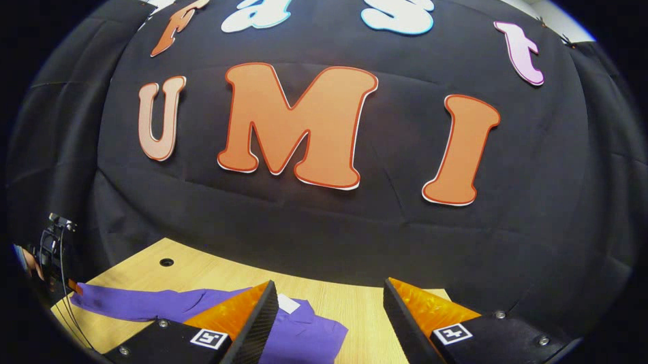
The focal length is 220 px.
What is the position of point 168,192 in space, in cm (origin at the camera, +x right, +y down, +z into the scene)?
(-52.0, 3.3, 59.5)

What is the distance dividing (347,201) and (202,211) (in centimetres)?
44.5

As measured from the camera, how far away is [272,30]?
41.0 cm

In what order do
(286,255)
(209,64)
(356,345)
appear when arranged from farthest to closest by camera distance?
1. (286,255)
2. (209,64)
3. (356,345)

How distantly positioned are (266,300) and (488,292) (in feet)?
2.905

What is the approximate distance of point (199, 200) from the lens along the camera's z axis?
58.5cm

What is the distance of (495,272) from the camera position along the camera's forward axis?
1.717 feet

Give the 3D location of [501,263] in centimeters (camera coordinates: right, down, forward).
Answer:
(61.1, 30.9, 50.9)

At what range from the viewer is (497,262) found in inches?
20.20

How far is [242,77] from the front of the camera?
45.0 cm

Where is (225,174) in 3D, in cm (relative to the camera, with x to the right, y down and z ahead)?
(-26.3, -2.4, 53.9)

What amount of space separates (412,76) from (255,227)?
598mm

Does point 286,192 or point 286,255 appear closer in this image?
point 286,192

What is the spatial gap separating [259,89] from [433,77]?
0.395 meters

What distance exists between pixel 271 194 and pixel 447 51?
1.963 feet

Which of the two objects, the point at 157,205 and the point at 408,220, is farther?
the point at 157,205

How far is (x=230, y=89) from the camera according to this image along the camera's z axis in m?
0.465

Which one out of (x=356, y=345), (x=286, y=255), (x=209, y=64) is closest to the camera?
(x=356, y=345)

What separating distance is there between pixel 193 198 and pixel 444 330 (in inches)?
27.38

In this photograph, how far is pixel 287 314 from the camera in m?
0.465

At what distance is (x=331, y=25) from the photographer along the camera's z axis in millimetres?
389

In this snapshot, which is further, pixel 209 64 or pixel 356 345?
pixel 209 64

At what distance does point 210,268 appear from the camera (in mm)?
615
